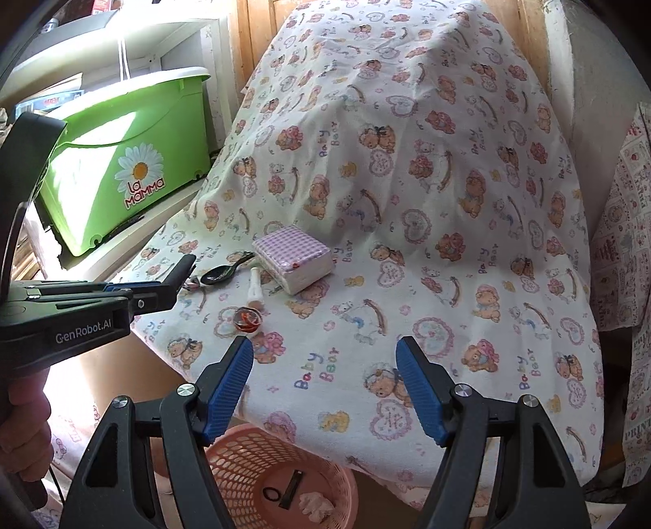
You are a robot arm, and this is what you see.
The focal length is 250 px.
**depth from camera for the pink basket located at (x=244, y=460)
Report lengths in m. Reply in plain English.**
0.341 m from the camera.

**what is distance of point (x=274, y=102) to the camera
Report lengths in m. Reply in plain English.**
Depth: 0.309 m.

**Determine whether point (x=286, y=487) or point (x=492, y=162) is closer to the camera. Reply in plain English.**
It looks like point (x=492, y=162) is nearer.

**Out of point (x=113, y=258) and point (x=293, y=435), which one is the farther away? Reply in plain English.**
Point (x=113, y=258), it's more distant.

**Let me know the depth of point (x=124, y=217). Report lengths in m. Reply in plain English.**
That's 0.359 m.

